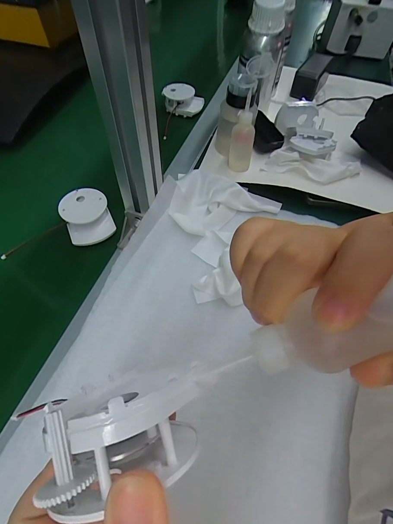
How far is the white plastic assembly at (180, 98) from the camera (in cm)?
58.4
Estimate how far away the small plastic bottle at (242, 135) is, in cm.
44.5
